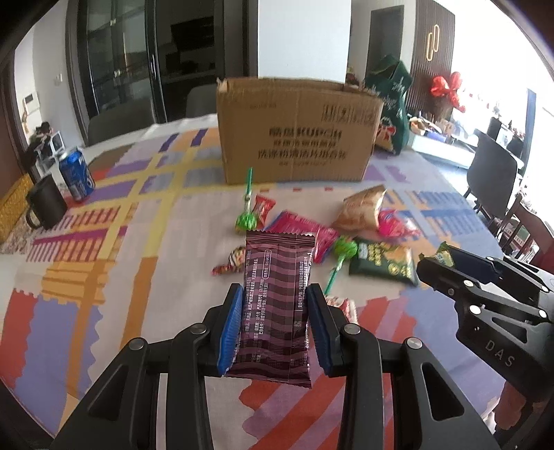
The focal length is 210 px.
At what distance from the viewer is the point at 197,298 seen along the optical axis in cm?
19.8

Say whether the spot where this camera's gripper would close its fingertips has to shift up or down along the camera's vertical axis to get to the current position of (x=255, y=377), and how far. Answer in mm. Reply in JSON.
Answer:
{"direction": "down", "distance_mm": 43}

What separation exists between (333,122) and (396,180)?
0.197 metres

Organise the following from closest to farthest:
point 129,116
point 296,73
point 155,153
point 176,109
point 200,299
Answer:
point 200,299 < point 155,153 < point 129,116 < point 296,73 < point 176,109

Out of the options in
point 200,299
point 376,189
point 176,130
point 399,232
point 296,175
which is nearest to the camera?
point 200,299

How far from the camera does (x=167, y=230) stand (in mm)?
261

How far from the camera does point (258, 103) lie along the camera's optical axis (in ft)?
0.755

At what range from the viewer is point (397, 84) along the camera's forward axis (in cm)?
33.6

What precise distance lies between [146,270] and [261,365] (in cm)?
18.7

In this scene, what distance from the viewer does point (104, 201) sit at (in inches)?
12.26

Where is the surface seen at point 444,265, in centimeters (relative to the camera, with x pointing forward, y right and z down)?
(11.5, 12.0, 2.1)

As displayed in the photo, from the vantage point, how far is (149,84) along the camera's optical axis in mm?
2120

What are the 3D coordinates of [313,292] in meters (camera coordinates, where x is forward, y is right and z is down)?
(0.112, 0.021, 0.031)

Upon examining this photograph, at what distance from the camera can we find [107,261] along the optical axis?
22.3 cm

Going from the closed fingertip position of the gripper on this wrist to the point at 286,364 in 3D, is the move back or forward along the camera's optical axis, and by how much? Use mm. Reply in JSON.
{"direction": "back", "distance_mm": 30}

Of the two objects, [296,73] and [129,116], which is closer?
[129,116]

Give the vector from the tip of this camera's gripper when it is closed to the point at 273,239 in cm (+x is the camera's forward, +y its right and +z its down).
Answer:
(0.8, -0.1, -3.2)

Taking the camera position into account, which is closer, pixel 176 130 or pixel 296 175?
pixel 296 175

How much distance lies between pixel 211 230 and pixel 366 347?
0.765ft

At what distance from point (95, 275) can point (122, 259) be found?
0.050 meters

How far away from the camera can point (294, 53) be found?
997 millimetres

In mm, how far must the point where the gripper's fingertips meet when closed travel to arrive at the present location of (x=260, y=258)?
22

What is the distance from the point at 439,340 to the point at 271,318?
0.200 m

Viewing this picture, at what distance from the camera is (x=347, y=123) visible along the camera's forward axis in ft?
0.846

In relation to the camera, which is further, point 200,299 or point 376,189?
point 376,189

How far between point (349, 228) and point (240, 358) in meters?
0.197

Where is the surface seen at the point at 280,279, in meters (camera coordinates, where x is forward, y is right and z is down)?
(0.124, 0.004, 0.026)
